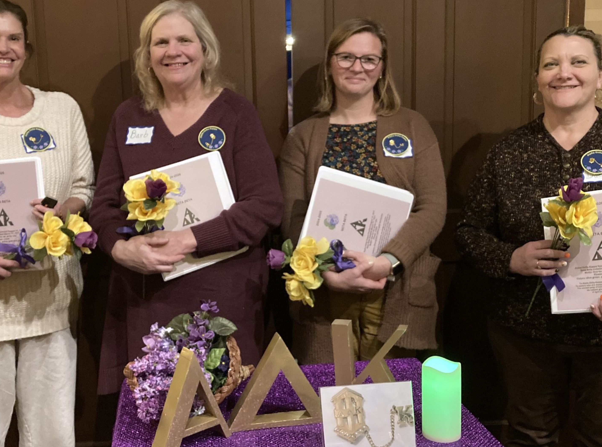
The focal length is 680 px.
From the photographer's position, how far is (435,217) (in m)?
2.36

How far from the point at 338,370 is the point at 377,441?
0.24 meters

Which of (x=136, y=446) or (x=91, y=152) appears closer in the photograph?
(x=136, y=446)

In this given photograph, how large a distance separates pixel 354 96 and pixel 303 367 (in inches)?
39.6

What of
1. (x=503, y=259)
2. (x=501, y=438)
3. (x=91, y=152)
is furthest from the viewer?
(x=501, y=438)

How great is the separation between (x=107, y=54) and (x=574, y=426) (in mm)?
2264

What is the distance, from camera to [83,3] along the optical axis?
9.03ft

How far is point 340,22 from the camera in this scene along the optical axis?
2837 millimetres

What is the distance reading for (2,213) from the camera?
2.14m

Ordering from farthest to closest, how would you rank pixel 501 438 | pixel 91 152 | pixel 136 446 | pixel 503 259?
pixel 501 438, pixel 91 152, pixel 503 259, pixel 136 446

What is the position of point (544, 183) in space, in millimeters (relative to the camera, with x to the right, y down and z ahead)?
(778, -126, 2177)

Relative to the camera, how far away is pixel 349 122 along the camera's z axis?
98.3 inches

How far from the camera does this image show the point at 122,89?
111 inches

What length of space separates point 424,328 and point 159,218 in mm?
1112

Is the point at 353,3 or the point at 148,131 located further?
the point at 353,3

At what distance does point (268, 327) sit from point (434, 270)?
0.75 meters

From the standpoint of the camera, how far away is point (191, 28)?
231cm

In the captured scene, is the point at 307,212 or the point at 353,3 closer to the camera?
the point at 307,212

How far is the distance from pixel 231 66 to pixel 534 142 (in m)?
1.27

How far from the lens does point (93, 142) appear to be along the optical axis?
2848mm

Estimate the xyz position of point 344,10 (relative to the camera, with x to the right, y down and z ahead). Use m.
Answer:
(0.18, -0.88, 2.84)

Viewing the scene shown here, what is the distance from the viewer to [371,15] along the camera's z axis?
2.86 m

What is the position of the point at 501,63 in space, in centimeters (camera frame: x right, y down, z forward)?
(86, -69, 293)
